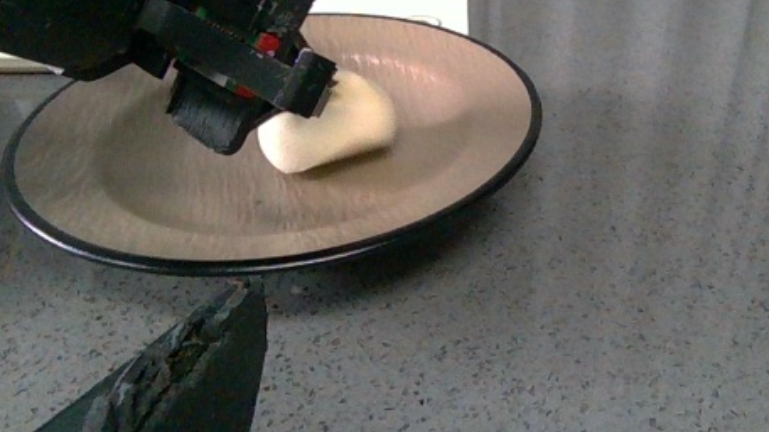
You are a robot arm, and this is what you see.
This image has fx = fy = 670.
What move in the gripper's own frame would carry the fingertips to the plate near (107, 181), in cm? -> 15.4 left / 7.6 down / 15.0 forward
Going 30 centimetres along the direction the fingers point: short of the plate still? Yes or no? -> No
